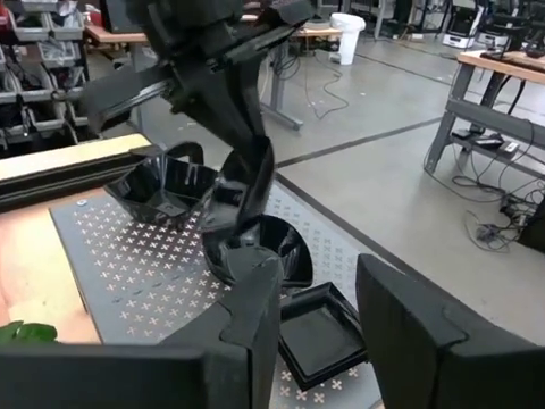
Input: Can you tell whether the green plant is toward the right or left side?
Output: Left.
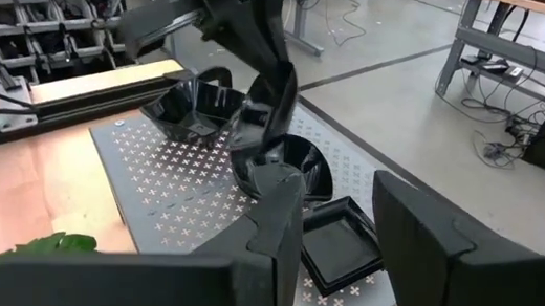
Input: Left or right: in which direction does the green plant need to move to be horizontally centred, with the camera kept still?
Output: Right.
